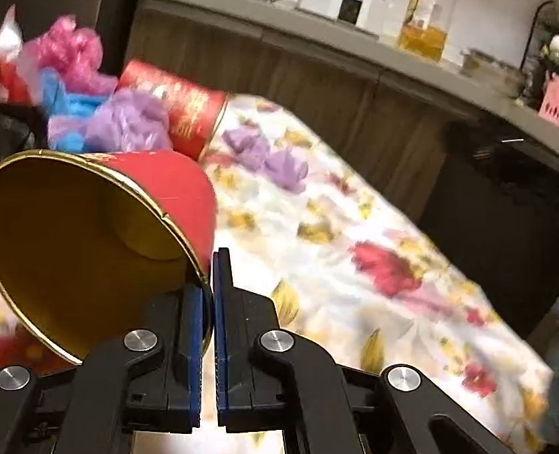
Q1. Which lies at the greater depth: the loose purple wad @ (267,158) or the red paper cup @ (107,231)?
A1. the loose purple wad

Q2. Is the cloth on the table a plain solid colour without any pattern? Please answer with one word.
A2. No

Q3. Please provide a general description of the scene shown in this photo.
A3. A black gripper is positioned over a table covered with a floral-patterned cloth, with a red cup-like object at its fingers. Crumpled wads in pink, blue and purple and a red cylindrical object lie farther back on the table. A counter holding several items runs along the background.

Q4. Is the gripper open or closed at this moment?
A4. Closed, or nearly so.

